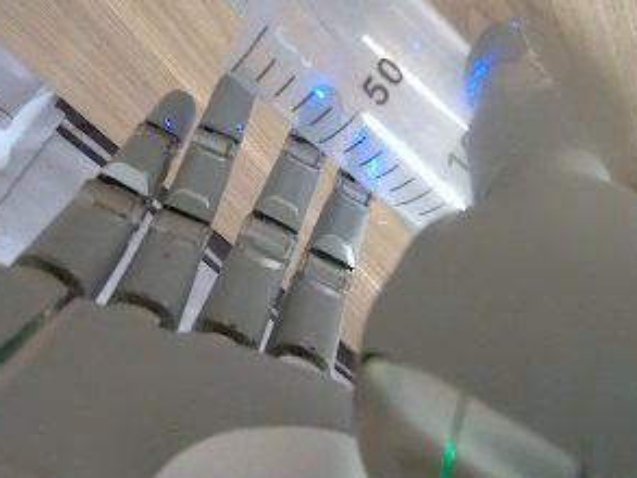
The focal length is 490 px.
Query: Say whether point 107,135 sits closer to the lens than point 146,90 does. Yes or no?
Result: no
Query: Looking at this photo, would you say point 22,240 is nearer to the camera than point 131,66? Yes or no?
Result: no
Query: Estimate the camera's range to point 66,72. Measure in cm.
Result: 36.9 cm
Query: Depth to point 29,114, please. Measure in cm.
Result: 39.6 cm
